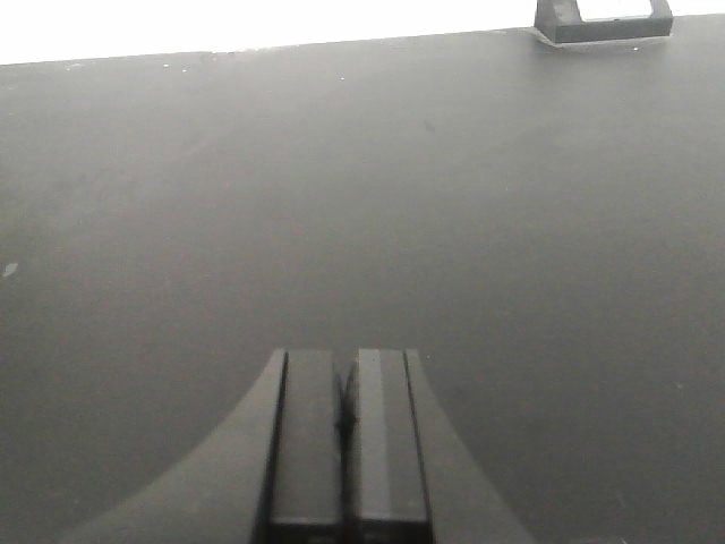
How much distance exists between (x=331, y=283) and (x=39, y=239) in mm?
229

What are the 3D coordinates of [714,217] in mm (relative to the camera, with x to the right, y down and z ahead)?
(249, -21, 385)

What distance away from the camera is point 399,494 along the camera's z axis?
0.251 feet

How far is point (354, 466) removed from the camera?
0.084 meters

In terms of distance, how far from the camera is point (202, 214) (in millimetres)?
433

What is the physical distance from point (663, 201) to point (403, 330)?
0.231m

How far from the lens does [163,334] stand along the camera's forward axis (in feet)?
1.054

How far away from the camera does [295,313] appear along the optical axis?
0.329 metres

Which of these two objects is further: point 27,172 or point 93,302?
point 27,172

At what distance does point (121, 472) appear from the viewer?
246 millimetres

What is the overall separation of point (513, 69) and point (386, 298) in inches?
17.46

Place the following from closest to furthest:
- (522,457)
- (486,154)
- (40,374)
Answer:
(522,457) → (40,374) → (486,154)

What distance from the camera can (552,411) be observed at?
10.18 inches

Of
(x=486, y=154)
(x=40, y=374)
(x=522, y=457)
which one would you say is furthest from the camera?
(x=486, y=154)

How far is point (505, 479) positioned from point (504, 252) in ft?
0.548

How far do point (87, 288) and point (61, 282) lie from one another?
21 millimetres

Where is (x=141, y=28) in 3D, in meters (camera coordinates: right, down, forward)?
(-0.304, -0.318, 0.821)

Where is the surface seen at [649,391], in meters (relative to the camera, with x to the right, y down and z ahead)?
(0.141, 0.068, 0.266)

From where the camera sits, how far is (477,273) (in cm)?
34.8

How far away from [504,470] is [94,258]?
0.986 feet

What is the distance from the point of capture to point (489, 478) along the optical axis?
251 mm

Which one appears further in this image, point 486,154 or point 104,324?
point 486,154

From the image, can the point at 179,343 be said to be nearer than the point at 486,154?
Yes
